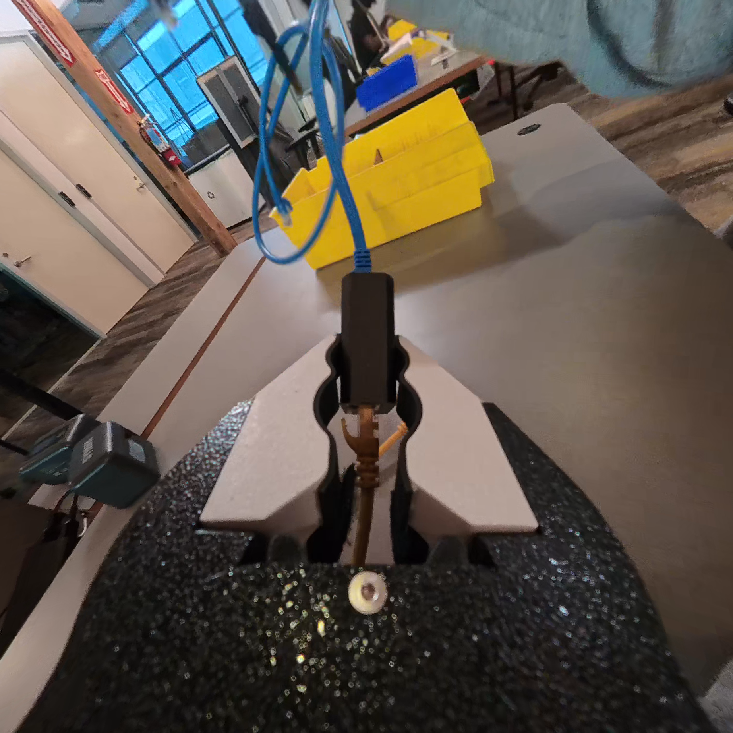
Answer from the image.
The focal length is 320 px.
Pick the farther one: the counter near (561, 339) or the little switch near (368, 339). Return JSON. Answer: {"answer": "counter"}
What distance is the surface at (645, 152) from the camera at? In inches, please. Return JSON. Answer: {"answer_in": 61.4}
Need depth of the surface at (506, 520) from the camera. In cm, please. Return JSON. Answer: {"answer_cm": 6.3}
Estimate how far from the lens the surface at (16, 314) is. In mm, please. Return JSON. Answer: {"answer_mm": 2974}
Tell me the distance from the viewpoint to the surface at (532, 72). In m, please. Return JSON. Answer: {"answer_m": 2.702}
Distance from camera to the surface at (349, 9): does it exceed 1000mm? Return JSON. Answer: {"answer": true}
